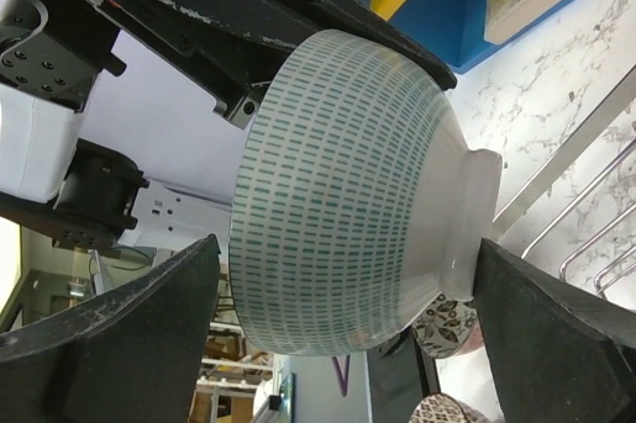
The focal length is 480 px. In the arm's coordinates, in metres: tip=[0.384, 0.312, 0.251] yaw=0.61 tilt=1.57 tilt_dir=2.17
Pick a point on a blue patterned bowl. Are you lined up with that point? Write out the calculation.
Blue patterned bowl: pixel (364, 210)
Where the gripper would land if lowered straight down: right of the image
Offset right in the image ≈ 0.028 m, after correcting for the viewing angle (in raw pixels, the point is left of the landing spot)
Offset up in the image ≈ -0.007 m
Image right, in the arm's axes = (cos(yaw), sin(yaw)) = (cos(0.61), sin(0.61)) = (0.820, 0.573)
Image up, in the arm's axes = (-sin(yaw), cos(yaw)) = (-0.573, 0.820)
Move = offset right × image right + offset up × image up = 0.028 × (0.820, 0.573) + (-0.007) × (-0.573, 0.820) = (0.027, 0.010) m
Target = tip + move = (0.384, 0.312) + (0.027, 0.010) = (0.411, 0.322) m
Distance to move = √(0.027² + 0.010²) = 0.029 m
Lined up (within 0.02 m)? 0.029 ≥ 0.02, so no
